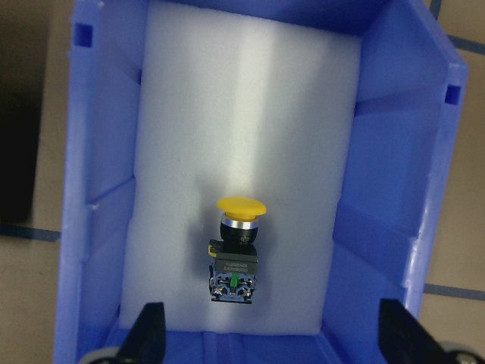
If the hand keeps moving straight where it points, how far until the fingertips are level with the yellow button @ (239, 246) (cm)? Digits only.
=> 11.3
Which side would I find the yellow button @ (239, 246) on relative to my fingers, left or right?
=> left
